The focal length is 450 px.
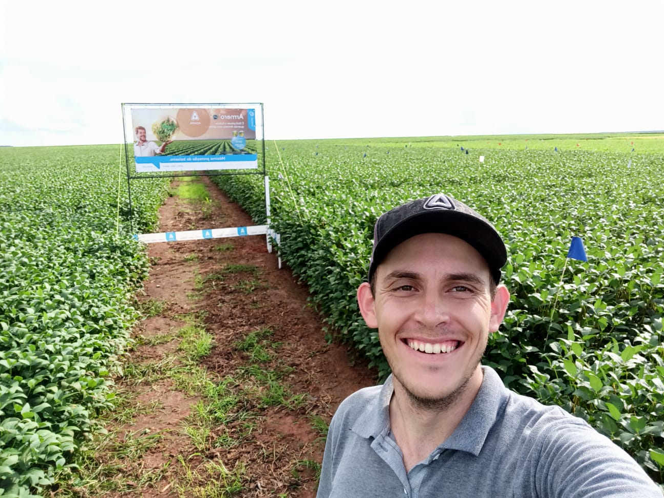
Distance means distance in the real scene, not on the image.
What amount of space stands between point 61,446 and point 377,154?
37018 millimetres

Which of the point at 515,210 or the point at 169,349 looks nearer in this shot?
the point at 169,349

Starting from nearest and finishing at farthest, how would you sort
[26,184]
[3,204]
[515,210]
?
[515,210]
[3,204]
[26,184]

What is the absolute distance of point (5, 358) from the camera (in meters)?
3.69

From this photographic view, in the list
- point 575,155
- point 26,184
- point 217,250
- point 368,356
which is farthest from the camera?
point 575,155

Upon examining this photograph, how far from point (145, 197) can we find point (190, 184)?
11.4 metres

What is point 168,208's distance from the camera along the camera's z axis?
17378mm

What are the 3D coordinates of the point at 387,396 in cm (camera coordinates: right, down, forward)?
(19, 51, 154)

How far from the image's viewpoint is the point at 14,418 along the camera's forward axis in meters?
3.09

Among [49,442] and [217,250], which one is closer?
[49,442]

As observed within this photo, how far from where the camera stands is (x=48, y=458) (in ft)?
10.2

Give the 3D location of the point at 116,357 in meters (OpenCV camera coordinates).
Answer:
(-2.58, 1.30, 5.38)

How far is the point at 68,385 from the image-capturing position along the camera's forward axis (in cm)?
379

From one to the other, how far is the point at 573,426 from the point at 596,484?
0.15 meters

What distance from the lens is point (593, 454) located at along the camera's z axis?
1070 mm

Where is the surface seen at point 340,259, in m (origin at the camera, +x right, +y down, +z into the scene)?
(0.11, 0.14, 5.85)

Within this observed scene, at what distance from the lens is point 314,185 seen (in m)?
13.9

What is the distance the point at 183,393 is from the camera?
508cm

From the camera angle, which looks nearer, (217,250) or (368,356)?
(368,356)

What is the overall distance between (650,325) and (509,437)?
11.2 feet

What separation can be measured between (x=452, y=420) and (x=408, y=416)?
0.14 metres

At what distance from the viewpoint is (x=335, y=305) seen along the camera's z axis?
578 cm

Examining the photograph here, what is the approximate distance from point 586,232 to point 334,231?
3.82 m
